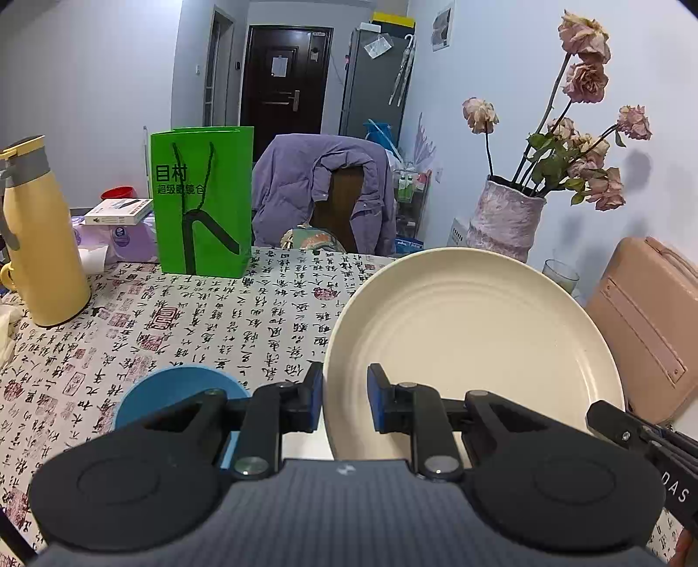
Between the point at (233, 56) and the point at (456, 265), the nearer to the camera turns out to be the point at (456, 265).
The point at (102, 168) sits 229.9 centimeters from the camera.
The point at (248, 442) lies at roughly 6.8 centimeters from the camera.
